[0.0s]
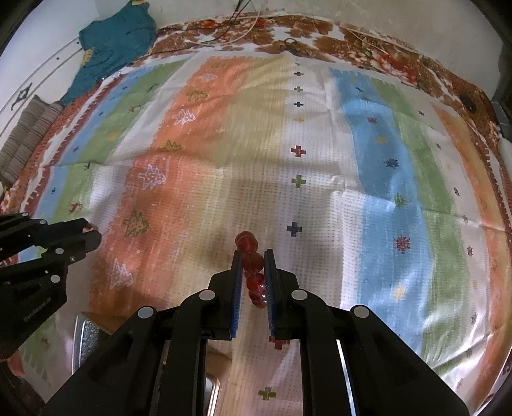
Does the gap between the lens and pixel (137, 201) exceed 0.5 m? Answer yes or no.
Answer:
No
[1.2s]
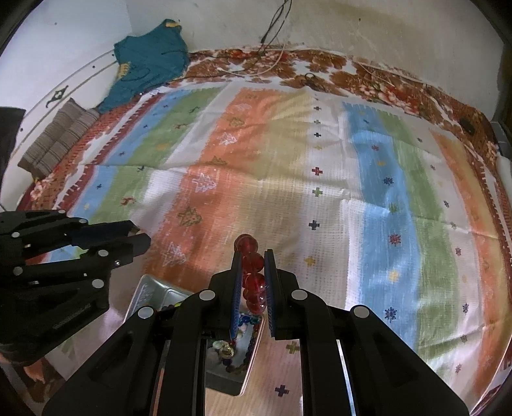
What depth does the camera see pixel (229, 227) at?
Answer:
Around 0.296 m
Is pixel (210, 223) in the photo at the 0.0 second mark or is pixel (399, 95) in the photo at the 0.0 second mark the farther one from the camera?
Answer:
Pixel (399, 95) in the photo at the 0.0 second mark
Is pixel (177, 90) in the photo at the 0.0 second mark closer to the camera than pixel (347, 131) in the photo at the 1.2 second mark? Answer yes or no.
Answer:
Yes
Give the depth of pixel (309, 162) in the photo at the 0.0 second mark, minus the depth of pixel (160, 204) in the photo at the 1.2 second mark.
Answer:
-0.070 m
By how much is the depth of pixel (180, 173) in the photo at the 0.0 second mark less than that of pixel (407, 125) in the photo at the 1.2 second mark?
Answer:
0.205 m
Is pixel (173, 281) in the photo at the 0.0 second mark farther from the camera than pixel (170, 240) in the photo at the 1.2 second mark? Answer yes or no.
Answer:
No
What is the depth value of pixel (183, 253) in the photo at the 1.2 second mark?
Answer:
Around 0.272 m
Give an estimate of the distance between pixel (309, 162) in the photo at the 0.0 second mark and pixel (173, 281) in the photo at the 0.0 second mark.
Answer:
Around 0.215 m
